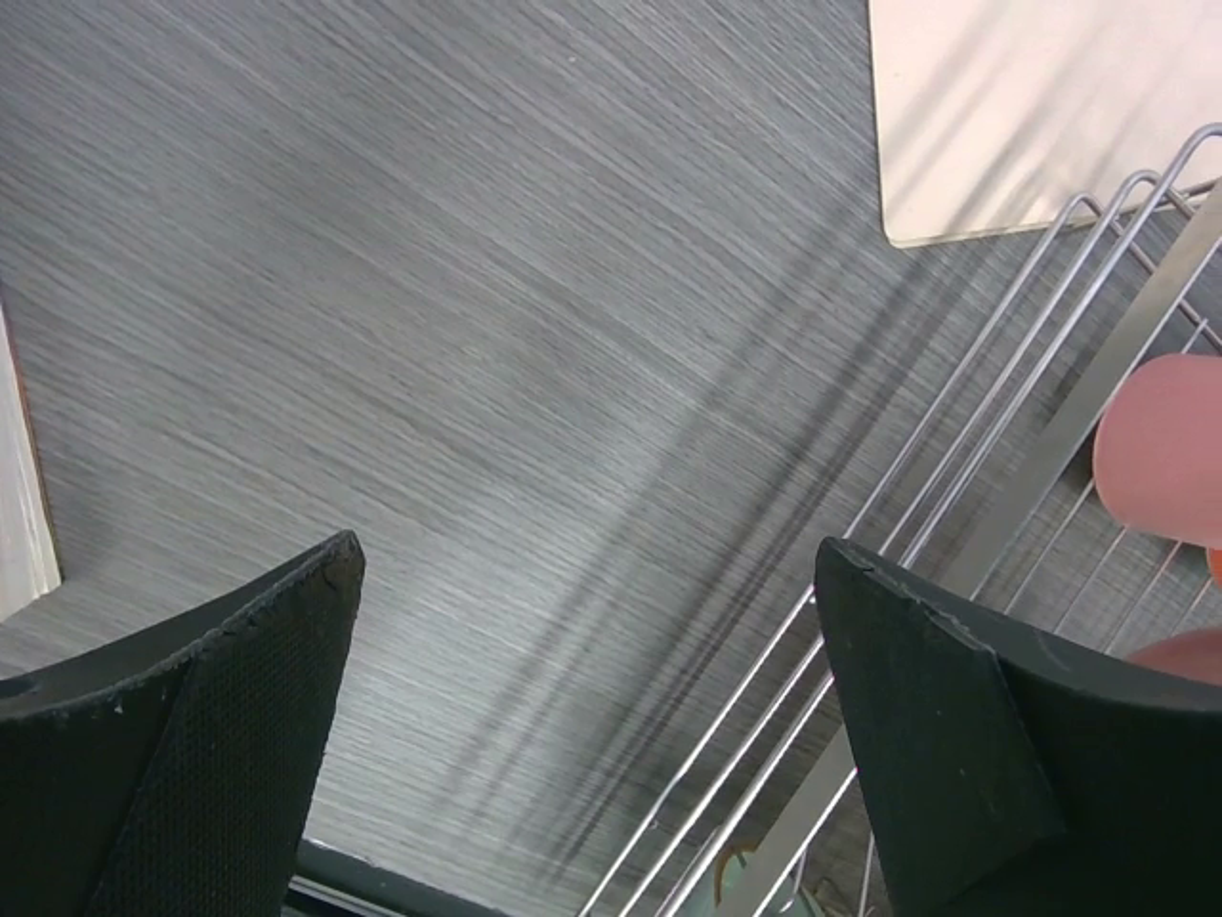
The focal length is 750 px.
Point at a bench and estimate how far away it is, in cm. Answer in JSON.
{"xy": [478, 287], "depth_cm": 26.6}
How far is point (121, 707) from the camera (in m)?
0.074
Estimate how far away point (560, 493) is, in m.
0.285
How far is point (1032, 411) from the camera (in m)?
0.332
